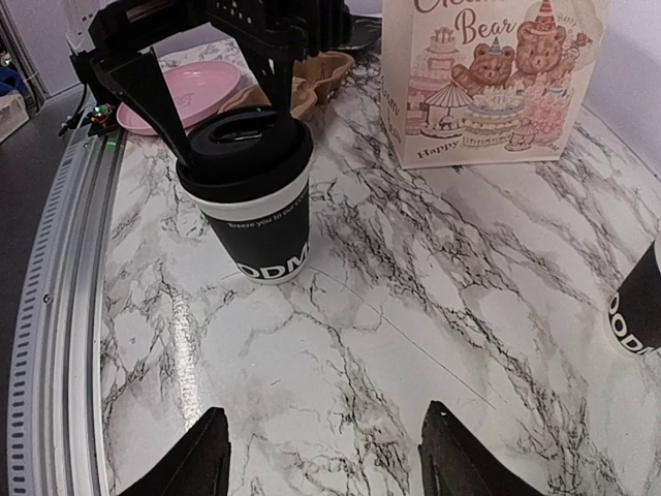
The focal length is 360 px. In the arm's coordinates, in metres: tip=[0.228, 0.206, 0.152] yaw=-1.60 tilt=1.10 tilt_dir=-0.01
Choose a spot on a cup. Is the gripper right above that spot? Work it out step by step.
Cup: at (249, 186)
Going straight down, the gripper lands at: (334, 455)
Offset right in the picture ≈ -0.040 m
Offset up in the picture ≈ 0.126 m
Picture right, in the arm's axes = (cos(yaw), sin(yaw)) = (cos(-1.60), sin(-1.60)) = (-0.029, -1.000)
Picture up, in the arm's axes = (-sin(yaw), cos(yaw)) = (1.000, -0.029)
Move = offset right * picture right + offset up * picture up = -0.040 * (-0.029, -1.000) + 0.126 * (1.000, -0.029) = (0.127, 0.036) m
New position = tip + move = (0.228, 0.206) + (0.127, 0.036) = (0.355, 0.242) m
Length of the move = sqrt(0.127^2 + 0.036^2) = 0.132 m
Lined up (within 0.02 m)? 0.132 >= 0.02, so no
